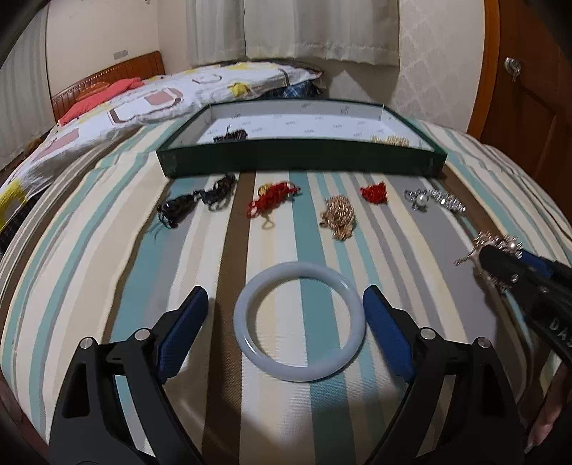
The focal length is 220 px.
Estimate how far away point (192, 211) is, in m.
0.18
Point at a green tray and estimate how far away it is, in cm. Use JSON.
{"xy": [300, 158], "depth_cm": 20.8}
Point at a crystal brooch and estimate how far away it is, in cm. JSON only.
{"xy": [446, 200], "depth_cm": 18.0}
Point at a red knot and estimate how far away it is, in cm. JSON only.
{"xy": [374, 193], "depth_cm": 18.0}
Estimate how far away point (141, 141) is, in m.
0.32
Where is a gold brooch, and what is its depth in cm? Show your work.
Location: (337, 217)
Edge pixels: (323, 211), (355, 222)
Size in the image = √((355 - 323)² + (222 - 211)²) = 34 px
True size ≈ 2.6 cm
Distance from the camera = focal length × true size / size in the image = 220 × 2.6 / 34 = 16.8 cm
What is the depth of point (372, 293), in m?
0.10
